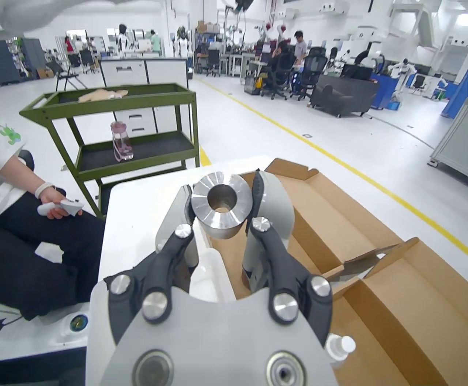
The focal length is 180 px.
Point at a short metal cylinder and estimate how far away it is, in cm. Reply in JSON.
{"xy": [225, 219], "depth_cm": 10.6}
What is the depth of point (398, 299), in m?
0.263
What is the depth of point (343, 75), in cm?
286.2
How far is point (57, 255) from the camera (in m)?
0.667
